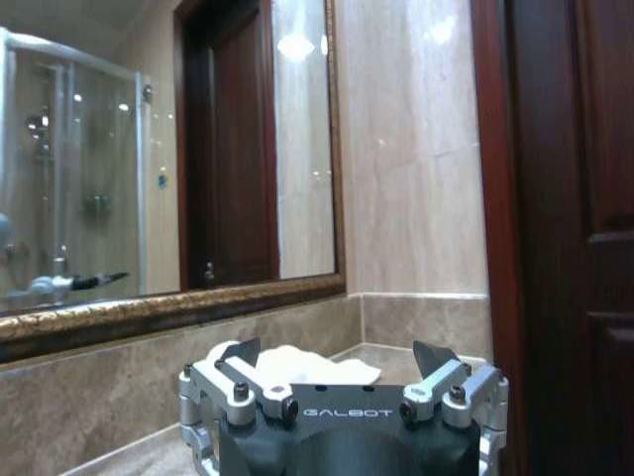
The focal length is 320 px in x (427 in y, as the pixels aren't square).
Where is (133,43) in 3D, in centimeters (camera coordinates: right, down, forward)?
(-124.9, -99.0, 212.7)

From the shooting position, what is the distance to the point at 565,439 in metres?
0.786

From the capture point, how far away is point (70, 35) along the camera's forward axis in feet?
5.478

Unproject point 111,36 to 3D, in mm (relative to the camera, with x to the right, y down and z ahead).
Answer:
(-1396, -1026, 2130)

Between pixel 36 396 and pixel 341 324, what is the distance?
2.204 feet

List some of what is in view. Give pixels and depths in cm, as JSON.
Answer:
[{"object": "towel", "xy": [315, 366], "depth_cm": 56.7}]

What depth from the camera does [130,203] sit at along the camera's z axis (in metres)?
2.016

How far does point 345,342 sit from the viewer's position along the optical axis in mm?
944

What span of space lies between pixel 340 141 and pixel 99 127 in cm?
184.3

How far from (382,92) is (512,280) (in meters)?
0.549

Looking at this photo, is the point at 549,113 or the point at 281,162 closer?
the point at 549,113

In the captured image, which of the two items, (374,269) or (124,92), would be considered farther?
(124,92)

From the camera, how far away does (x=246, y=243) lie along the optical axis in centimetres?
148.6

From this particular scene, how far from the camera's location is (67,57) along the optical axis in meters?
1.840

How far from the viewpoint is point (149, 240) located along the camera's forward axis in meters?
1.929

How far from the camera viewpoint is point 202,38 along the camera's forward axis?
1.771 metres

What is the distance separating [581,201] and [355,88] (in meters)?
0.669

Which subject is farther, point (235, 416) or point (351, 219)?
point (351, 219)
